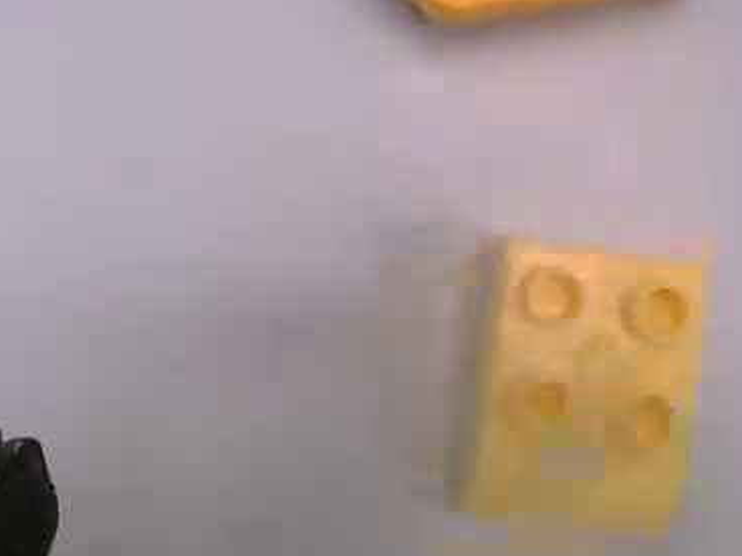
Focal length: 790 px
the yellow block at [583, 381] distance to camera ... 0.118 metres
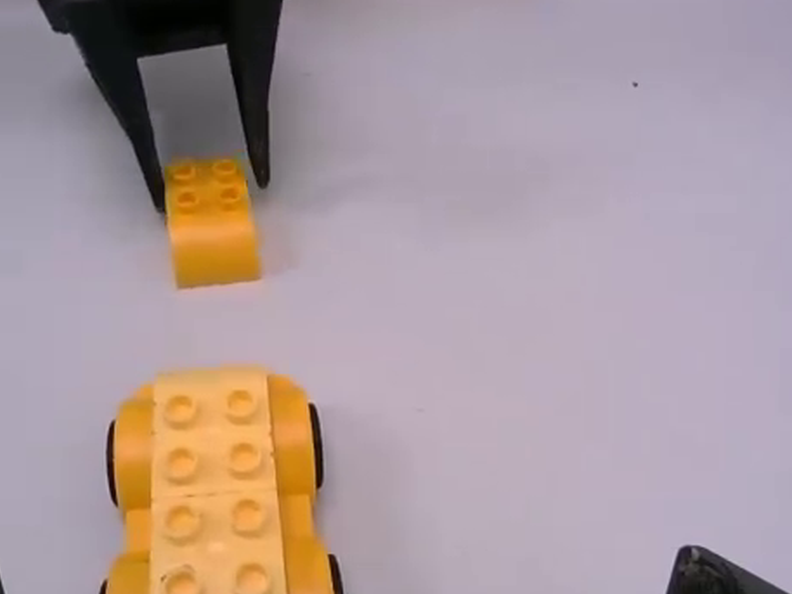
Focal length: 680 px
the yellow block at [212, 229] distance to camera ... 0.249 metres
